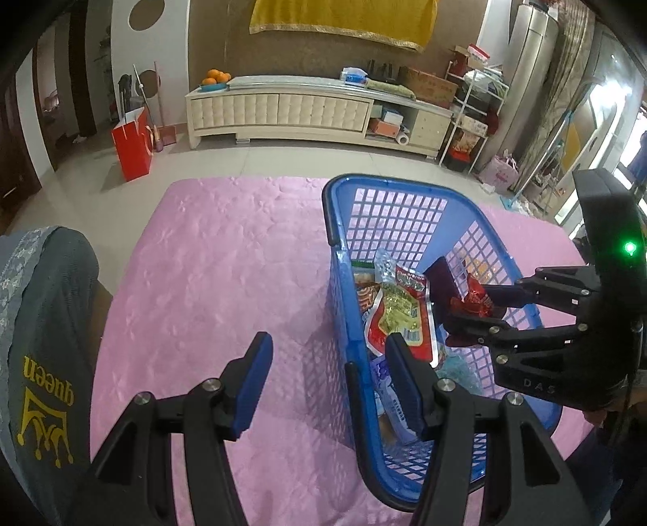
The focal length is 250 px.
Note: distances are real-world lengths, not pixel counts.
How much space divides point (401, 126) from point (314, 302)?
160.2cm

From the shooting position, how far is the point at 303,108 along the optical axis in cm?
122.8

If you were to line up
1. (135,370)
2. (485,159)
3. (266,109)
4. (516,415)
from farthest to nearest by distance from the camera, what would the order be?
(485,159)
(266,109)
(135,370)
(516,415)

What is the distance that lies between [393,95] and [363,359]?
1.606m

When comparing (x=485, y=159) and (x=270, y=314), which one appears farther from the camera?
(x=485, y=159)

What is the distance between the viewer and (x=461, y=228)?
0.826 ft

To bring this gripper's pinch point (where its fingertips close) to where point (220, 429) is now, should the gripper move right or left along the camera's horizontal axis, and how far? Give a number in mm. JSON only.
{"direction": "left", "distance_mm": 33}

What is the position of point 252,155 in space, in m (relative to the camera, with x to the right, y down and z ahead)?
(-0.438, -0.673, 1.278)

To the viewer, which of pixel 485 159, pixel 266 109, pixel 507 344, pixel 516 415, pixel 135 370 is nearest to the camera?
pixel 516 415

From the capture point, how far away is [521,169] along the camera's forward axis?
140.1 centimetres

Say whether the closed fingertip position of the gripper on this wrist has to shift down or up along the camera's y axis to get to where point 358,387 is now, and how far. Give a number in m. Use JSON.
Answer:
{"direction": "down", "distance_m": 0.023}

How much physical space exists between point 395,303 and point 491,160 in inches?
73.53

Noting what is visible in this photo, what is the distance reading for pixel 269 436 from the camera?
18.6cm

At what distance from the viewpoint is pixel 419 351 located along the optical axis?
0.216 metres

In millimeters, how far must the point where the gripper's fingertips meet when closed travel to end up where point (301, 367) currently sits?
123

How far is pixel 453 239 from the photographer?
0.869ft

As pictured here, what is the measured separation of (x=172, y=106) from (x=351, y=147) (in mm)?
1387

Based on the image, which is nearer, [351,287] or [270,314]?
[351,287]

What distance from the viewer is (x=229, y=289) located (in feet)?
0.899

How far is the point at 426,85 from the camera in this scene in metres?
1.169

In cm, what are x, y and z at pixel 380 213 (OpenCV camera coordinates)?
(5.6, -6.1, 25.4)

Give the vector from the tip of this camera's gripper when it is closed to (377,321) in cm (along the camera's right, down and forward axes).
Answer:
(4.6, 1.1, 9.0)

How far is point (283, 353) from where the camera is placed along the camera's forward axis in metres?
0.240

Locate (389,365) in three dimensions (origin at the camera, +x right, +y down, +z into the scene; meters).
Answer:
(0.029, 0.045, 0.108)

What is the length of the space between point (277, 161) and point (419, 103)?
974 mm

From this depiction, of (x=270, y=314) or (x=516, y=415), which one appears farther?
(x=270, y=314)

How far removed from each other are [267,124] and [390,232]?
1.388 meters
